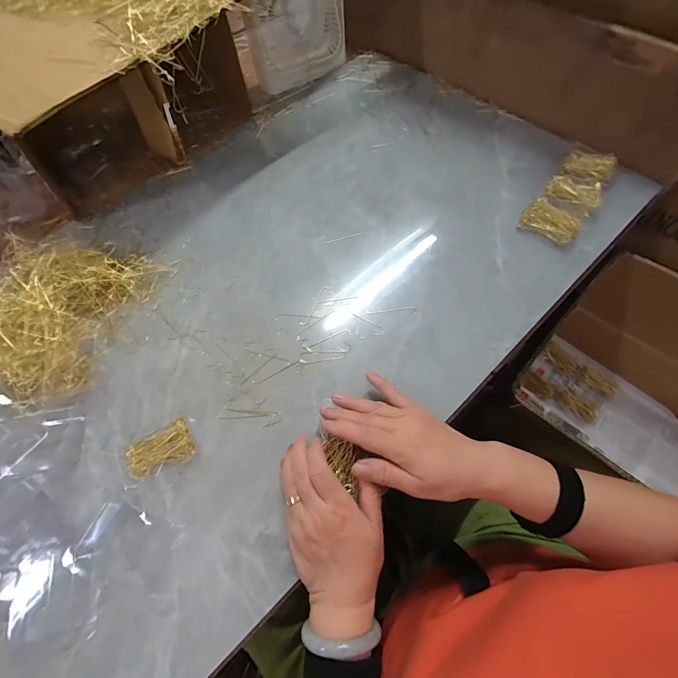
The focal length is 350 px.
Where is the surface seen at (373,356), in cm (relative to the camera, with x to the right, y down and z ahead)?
(4.1, 2.1, 42.0)

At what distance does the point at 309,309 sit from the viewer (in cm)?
45.5

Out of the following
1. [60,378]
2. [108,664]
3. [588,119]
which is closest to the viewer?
[108,664]

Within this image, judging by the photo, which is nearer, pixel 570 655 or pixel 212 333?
pixel 570 655

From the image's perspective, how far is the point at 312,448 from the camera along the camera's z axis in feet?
1.114

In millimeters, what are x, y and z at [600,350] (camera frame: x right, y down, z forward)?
(560, 25, 752)

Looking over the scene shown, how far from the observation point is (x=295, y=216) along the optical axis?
0.534m

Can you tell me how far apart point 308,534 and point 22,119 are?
50.4cm

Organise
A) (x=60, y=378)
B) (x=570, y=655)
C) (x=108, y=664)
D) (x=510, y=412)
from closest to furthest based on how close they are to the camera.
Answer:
(x=570, y=655) < (x=108, y=664) < (x=60, y=378) < (x=510, y=412)

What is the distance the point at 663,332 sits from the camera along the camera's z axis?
0.617 m

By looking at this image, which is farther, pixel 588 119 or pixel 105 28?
pixel 588 119

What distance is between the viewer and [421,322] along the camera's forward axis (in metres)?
0.442

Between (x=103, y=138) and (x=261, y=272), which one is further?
(x=103, y=138)

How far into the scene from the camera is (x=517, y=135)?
60.4 cm

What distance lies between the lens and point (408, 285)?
1.516ft

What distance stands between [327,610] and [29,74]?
628mm

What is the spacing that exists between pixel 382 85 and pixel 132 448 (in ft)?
2.510

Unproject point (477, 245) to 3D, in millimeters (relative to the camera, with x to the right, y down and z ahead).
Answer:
(190, -129, 484)

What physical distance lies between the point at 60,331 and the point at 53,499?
0.595 ft

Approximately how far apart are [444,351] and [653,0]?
1.654 ft

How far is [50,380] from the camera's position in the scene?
399mm

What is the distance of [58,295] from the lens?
0.434 meters

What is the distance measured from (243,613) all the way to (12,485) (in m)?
0.273
